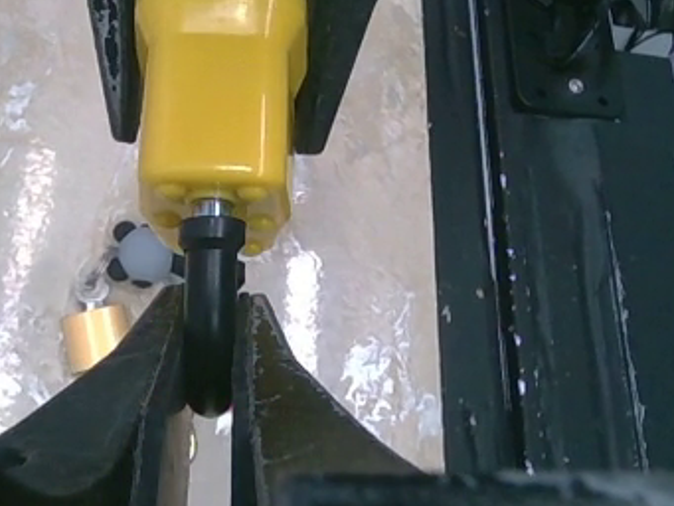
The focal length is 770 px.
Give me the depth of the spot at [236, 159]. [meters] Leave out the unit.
0.112

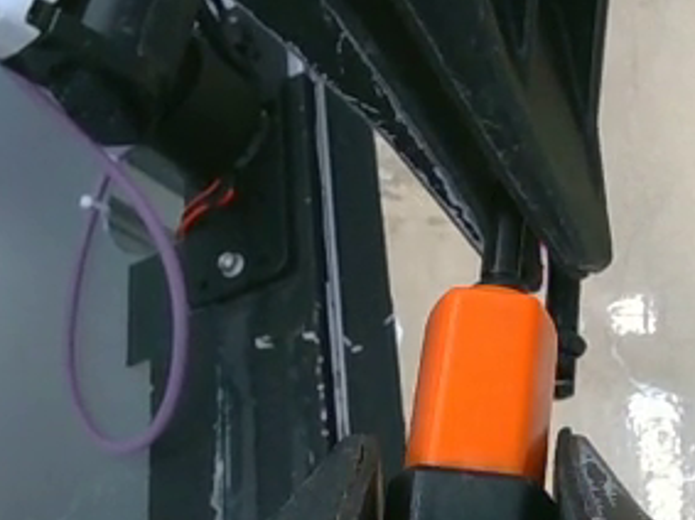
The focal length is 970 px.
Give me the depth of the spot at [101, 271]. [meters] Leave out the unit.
0.597

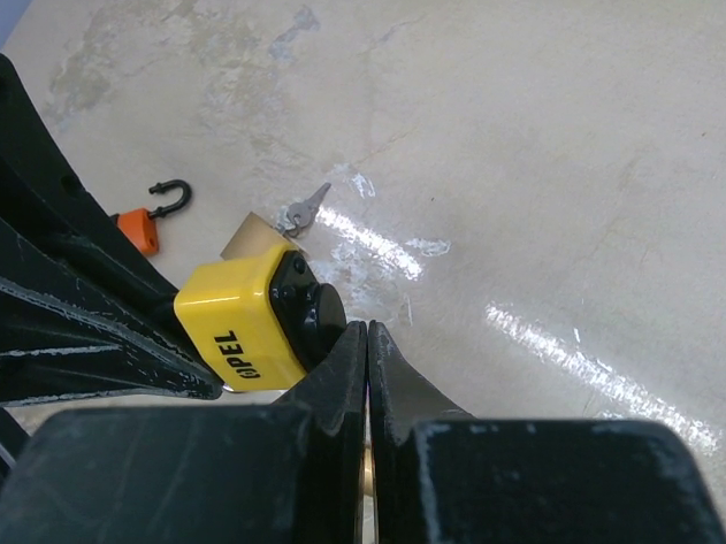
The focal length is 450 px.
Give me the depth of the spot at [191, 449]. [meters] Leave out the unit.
0.032

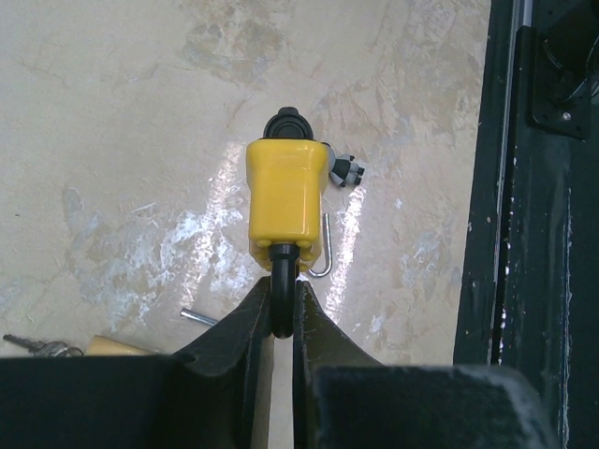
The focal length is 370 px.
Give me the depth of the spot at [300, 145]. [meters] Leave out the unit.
0.120

